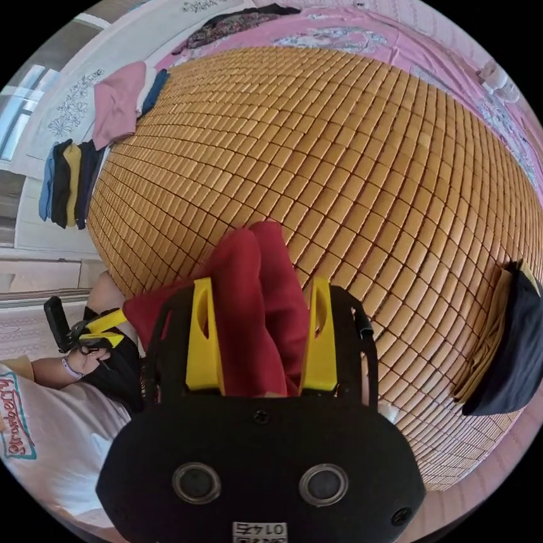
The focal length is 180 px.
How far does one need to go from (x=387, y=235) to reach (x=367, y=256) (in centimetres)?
4.3

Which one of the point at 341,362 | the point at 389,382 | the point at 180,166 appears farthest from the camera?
the point at 180,166

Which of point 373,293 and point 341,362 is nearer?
point 341,362

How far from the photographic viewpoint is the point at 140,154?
37.1 centimetres

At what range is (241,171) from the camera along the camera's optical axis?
0.915 ft

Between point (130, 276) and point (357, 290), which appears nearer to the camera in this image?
point (357, 290)

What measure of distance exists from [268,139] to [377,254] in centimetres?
26.2

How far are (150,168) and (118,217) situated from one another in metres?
0.174

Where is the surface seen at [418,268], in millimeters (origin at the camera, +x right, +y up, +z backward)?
(200, 6, -194)

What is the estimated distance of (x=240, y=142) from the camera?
282 millimetres

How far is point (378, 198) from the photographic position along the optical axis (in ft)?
0.716

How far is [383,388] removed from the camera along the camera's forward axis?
0.199 m

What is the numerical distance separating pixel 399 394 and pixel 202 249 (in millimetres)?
399

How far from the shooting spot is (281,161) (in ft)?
0.858

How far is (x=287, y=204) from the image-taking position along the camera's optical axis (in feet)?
0.834

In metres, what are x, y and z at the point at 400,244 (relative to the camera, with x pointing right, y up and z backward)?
(0.173, 0.037, -0.203)

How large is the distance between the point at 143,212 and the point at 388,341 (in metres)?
0.537

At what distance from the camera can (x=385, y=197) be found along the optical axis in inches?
8.43

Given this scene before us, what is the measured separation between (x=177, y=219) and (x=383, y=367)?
1.410 ft

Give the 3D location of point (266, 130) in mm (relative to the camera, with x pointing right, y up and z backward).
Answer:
(-7, 261, -272)

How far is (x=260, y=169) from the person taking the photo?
0.270 meters

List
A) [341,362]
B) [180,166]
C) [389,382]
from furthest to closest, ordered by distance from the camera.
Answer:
[180,166]
[389,382]
[341,362]

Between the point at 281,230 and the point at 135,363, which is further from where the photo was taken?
the point at 135,363
